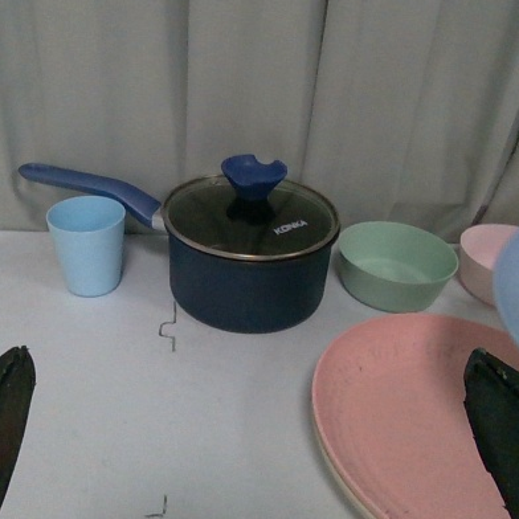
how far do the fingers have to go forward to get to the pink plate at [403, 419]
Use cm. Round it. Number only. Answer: 20
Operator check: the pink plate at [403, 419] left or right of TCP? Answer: right
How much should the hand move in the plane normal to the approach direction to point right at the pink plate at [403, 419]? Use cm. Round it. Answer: right: 15, then down: 25
